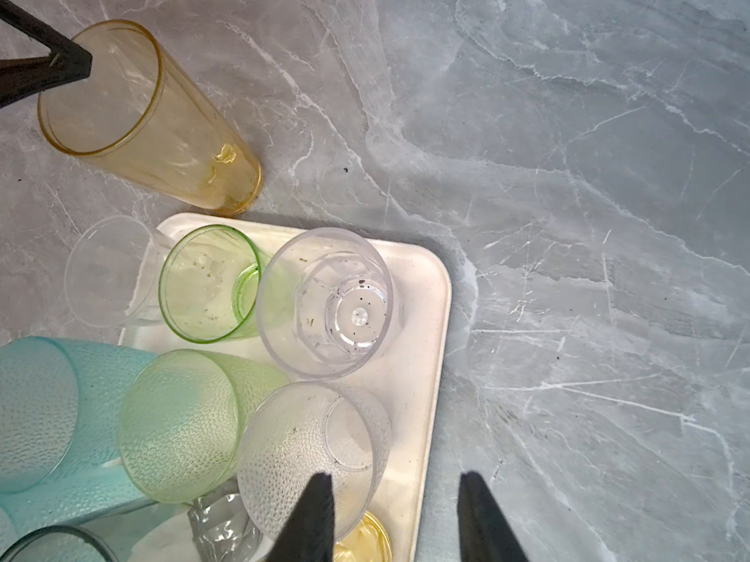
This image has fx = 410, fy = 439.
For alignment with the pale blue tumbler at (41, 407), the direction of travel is left.
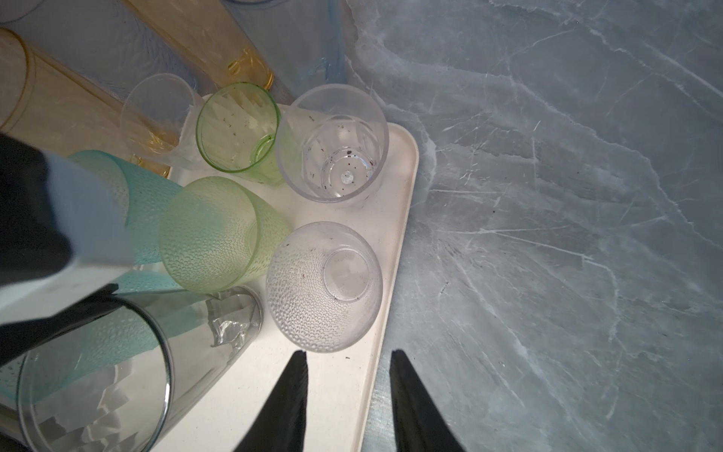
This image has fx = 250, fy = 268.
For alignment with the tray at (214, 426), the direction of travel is left.
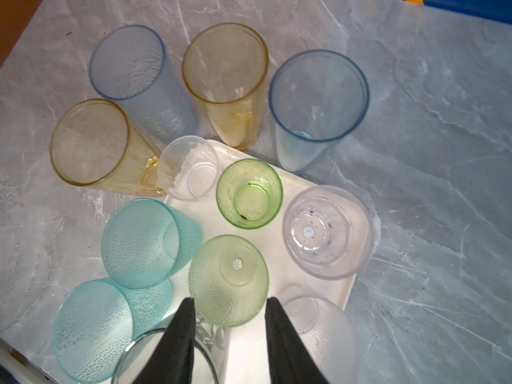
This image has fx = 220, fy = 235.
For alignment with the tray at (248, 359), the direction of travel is right.
